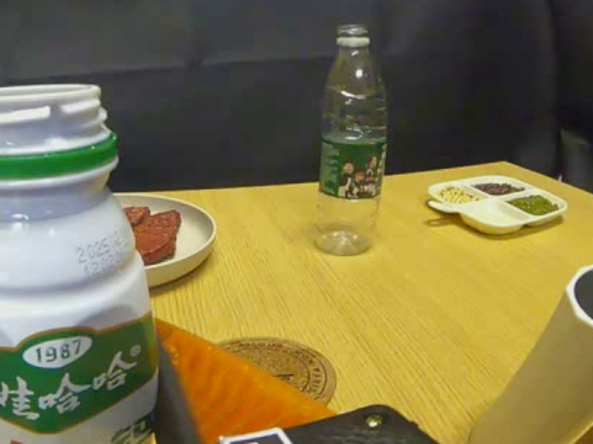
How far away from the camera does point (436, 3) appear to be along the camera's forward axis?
0.824 metres

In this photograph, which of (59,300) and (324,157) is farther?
(324,157)

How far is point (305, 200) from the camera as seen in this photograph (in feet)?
1.725

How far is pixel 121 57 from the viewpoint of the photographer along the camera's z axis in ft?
2.133

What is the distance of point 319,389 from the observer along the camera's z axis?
223mm

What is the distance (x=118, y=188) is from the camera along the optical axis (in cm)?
71.9

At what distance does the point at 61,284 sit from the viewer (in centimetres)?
8.2

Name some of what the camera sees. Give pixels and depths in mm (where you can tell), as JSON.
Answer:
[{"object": "uncapped bottle", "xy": [40, 325], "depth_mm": 80}, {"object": "white cup", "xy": [576, 369]}, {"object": "coaster", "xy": [284, 364], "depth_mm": 236}]

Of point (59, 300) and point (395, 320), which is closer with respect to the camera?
point (59, 300)

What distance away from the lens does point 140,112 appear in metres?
0.690

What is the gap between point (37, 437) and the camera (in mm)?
87

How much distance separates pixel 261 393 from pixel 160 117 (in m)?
0.669

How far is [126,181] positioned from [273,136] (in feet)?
0.844

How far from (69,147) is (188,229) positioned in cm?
30.8

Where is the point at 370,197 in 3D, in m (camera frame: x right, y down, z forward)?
(0.062, -0.020, 0.395)

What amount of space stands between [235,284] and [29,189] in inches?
9.95

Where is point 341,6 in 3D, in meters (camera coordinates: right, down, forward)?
(0.111, -0.404, 0.763)

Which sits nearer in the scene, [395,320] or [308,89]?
[395,320]
